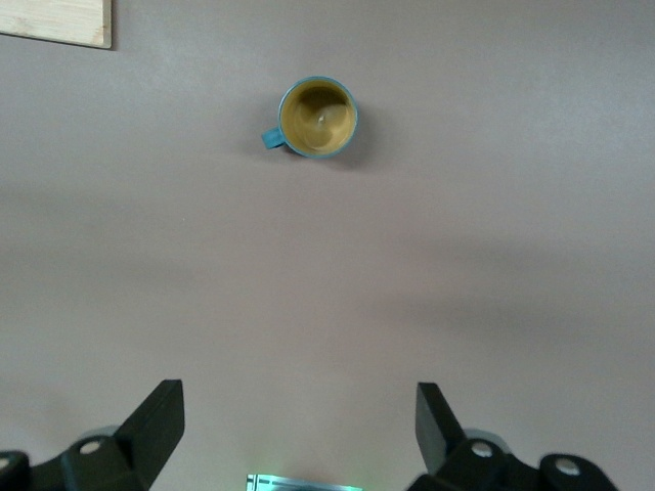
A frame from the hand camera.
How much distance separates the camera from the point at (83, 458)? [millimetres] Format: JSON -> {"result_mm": 100}
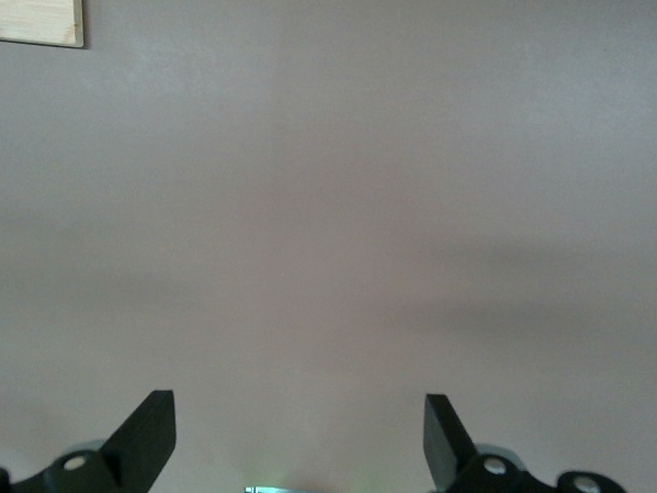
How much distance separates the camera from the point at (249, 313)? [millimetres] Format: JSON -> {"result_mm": 598}
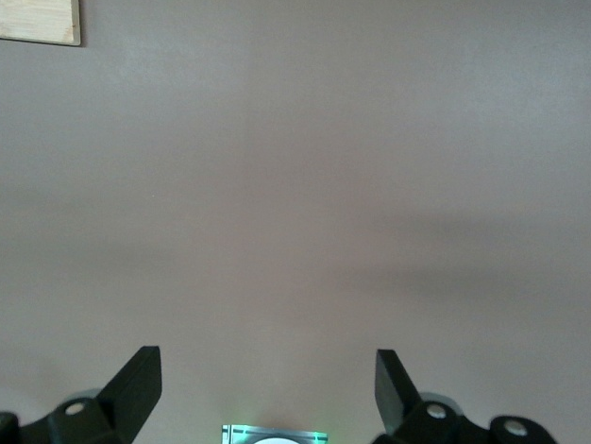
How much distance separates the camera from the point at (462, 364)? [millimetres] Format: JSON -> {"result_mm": 625}
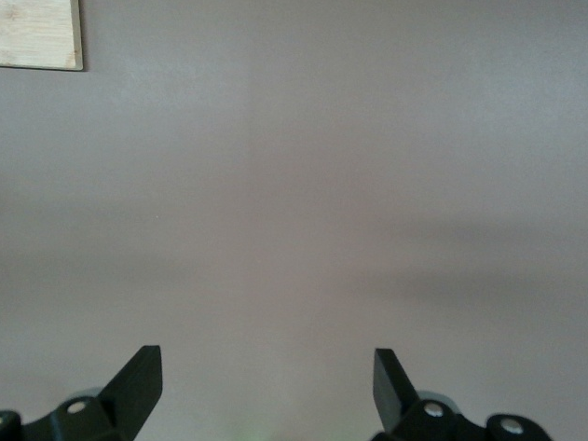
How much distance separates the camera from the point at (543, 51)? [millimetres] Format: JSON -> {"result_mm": 466}
